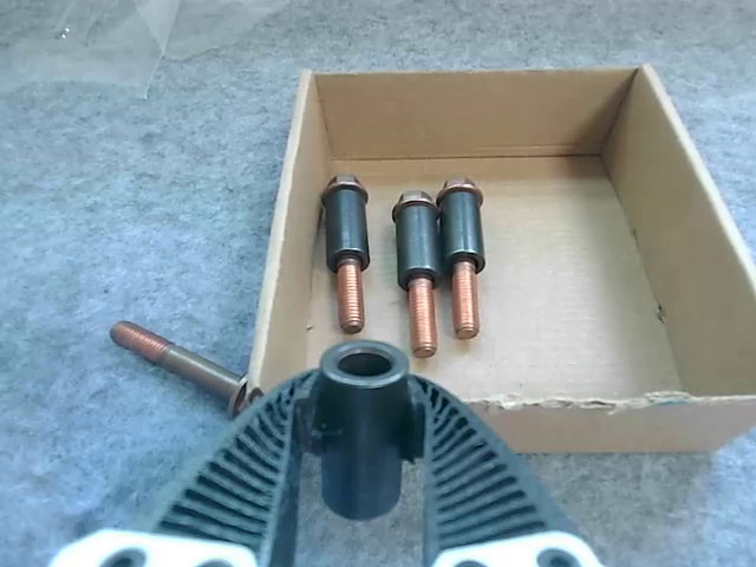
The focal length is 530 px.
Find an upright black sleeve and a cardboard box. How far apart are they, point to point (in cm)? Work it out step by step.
Upright black sleeve: pixel (360, 467), depth ≈ 11.8 cm
Cardboard box: pixel (473, 112), depth ≈ 24.7 cm
Difference in the image plane ≈ 12.8 cm
Depth difference = 24.7 − 11.8 = 12.9 cm
Total distance = √(difference in the image plane² + depth difference²) = √(12.8² + 12.9²) = 18.2 cm
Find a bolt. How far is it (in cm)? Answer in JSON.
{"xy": [178, 358], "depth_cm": 20.0}
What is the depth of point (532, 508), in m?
0.09
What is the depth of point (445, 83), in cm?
23.5
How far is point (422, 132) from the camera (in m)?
0.26
